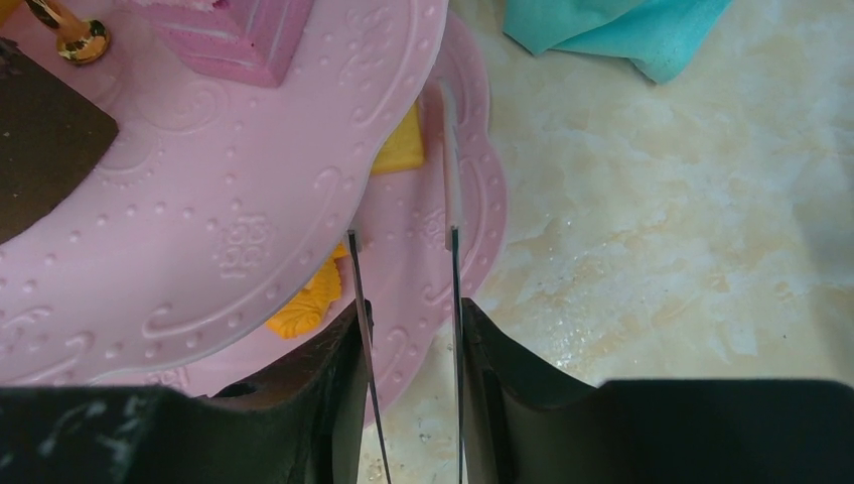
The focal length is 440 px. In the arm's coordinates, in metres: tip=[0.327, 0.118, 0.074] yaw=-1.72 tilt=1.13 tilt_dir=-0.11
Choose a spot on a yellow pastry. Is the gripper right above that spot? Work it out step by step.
Yellow pastry: at (300, 315)
Spot straight below the gripper: (425, 317)
Offset right in the picture: about -0.056 m
Offset up in the picture: about 0.001 m
Picture right, in the arm's axes = (cos(yaw), sin(yaw)) = (cos(-1.72), sin(-1.72)) = (-0.149, -0.989)
Picture up, in the arm's axes = (-sin(yaw), cos(yaw)) = (0.989, -0.149)
Move = offset right * picture right + offset up * picture up = -0.056 * (-0.149, -0.989) + 0.001 * (0.989, -0.149) = (0.009, 0.055) m
Goal = tip + move = (0.327, 0.118) + (0.009, 0.055) = (0.336, 0.173) m
Length of the move = sqrt(0.009^2 + 0.055^2) = 0.056 m
Lined up (within 0.02 m)? 0.056 >= 0.02, so no
